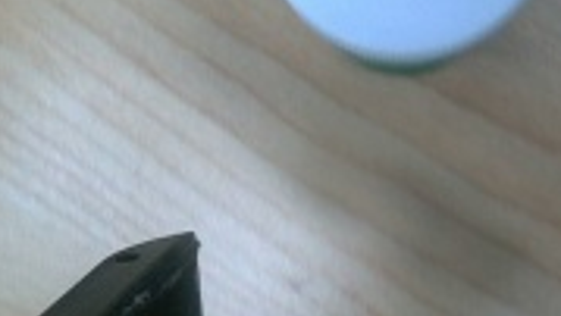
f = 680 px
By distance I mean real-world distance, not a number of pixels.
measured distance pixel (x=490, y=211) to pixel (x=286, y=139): 4.7 cm
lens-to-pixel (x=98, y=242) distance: 15.8 cm
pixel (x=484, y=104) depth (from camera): 14.2 cm
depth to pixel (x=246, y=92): 15.0 cm
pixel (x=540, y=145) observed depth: 14.0 cm
